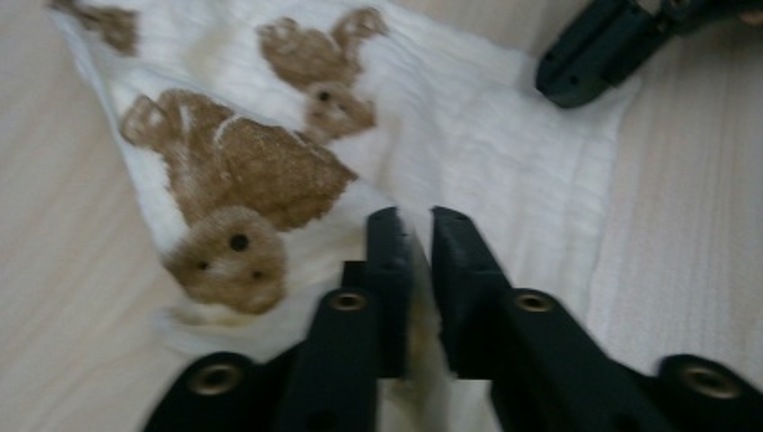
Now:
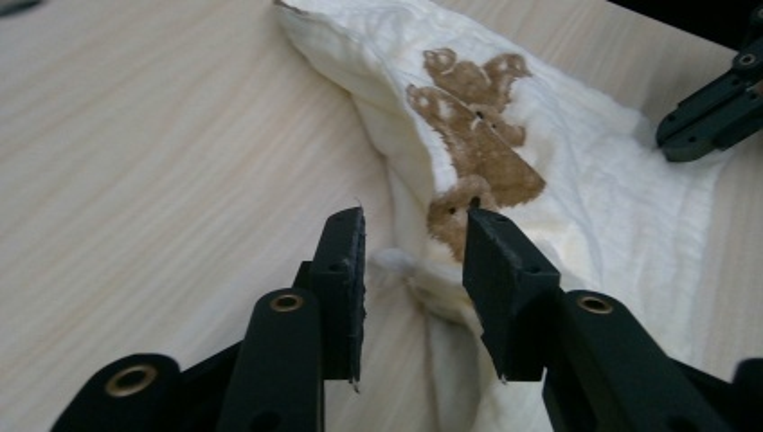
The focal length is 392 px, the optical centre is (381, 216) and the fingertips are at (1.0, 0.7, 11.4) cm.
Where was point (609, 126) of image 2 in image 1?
[487, 78]
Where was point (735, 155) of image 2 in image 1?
[645, 85]
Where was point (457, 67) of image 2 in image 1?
[298, 39]
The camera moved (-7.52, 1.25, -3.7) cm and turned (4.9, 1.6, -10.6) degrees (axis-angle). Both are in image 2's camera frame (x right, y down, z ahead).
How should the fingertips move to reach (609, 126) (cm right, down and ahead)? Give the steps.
Same point in image 1: (487, 78)
Lens distortion: small
With the camera's turn undone = (487, 78) rotated by (-4.9, -1.6, 10.6) degrees = (493, 135)
Shift in x = 493 - 609 = -116 px
Pixels from centre = 493 - 381 = 112 px
Depth = (focal length * move right - pixels from centre * move ahead) / shift = (392 * (-7.52) - 112 * (-3.7)) / (-116) = (-2947.84 - (-414.4)) / (-116) = -2533.44 / (-116) = 21.8 cm
Right of the camera = (x - centre x) * depth / focal length = (609 - 381) * 21.8 / 392 = 12.7 cm
Down from the camera = (y - centre y) * depth / focal length = (126 - 216) * 21.8 / 392 = -5.0 cm
Offset = (right, down, depth) - fingertips = (12.7, -5.0, 21.8) - (1.0, 0.7, 11.4) = (11.7, -5.7, 10.4) cm
Is that point where the fingertips would close? no
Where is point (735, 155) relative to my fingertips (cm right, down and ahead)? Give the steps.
Same point in image 1: (645, 85)
Lens distortion: small
With the camera's turn undone = (645, 85) rotated by (-4.9, -1.6, 10.6) degrees = (640, 171)
Shift in x = 640 - 735 = -95 px
Pixels from centre = 640 - 381 = 259 px
Depth = (focal length * move right - pixels from centre * move ahead) / shift = (392 * (-7.52) - 259 * (-3.7)) / (-95) = (-2947.84 - (-958.3)) / (-95) = -1989.54 / (-95) = 20.9 cm
Right of the camera: about 19.1 cm
Down from the camera: about -3.3 cm
Offset = (right, down, depth) - fingertips = (19.1, -3.3, 20.9) - (1.0, 0.7, 11.4) = (18.1, -4.0, 9.5) cm
Is that point where the fingertips would close? no
